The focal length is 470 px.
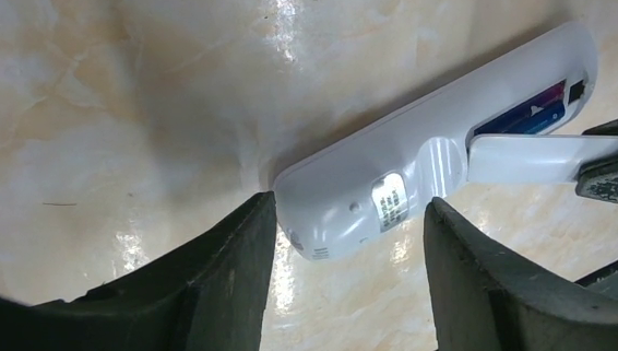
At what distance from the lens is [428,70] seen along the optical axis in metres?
0.17

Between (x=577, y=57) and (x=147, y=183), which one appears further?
(x=577, y=57)

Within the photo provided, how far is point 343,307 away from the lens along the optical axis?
226 millimetres

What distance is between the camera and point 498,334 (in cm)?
7.1

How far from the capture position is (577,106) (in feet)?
0.61

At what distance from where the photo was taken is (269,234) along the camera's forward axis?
136mm

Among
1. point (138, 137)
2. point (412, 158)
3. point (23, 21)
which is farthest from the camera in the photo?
point (412, 158)

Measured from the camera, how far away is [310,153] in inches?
6.52

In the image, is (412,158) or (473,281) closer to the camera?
(473,281)

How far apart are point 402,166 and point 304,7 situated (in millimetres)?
61

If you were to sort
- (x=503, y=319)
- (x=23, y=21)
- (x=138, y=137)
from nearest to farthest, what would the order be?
(x=503, y=319)
(x=23, y=21)
(x=138, y=137)

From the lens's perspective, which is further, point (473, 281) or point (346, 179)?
point (346, 179)

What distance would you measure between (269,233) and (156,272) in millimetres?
49

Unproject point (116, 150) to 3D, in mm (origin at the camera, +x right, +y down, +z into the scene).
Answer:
(-53, -7, 134)

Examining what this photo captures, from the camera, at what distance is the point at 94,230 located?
0.477ft

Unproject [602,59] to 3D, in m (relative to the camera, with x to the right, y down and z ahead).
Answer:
(0.140, -0.055, 0.211)

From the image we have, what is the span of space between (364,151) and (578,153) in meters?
0.08

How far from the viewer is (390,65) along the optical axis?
159mm

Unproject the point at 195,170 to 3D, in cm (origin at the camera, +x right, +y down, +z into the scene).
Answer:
(-3.5, -0.2, 14.9)

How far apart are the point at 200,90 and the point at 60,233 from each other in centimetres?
5.8

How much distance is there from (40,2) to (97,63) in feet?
0.06

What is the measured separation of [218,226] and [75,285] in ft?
0.22

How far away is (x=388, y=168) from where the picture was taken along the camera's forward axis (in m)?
0.16
